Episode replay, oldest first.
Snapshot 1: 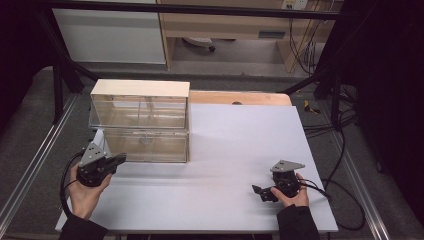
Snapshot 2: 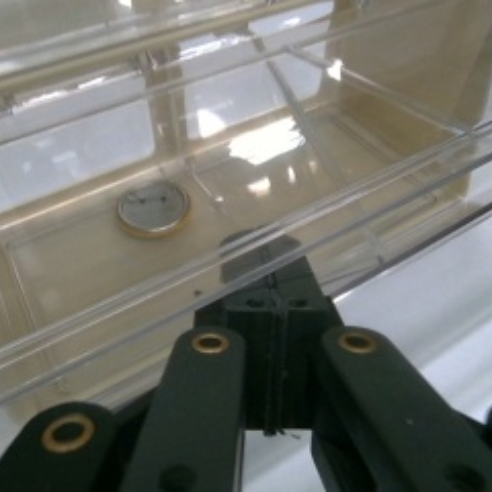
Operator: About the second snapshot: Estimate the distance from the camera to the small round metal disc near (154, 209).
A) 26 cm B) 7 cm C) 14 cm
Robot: A
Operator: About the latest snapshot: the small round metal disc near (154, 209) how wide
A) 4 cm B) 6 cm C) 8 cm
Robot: A
